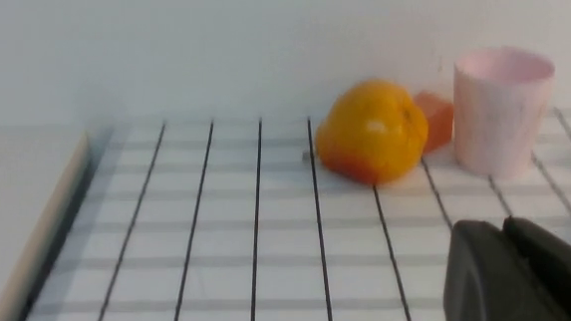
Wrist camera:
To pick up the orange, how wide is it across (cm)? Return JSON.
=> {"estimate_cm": 8.2}
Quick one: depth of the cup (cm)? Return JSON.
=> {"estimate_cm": 48.2}
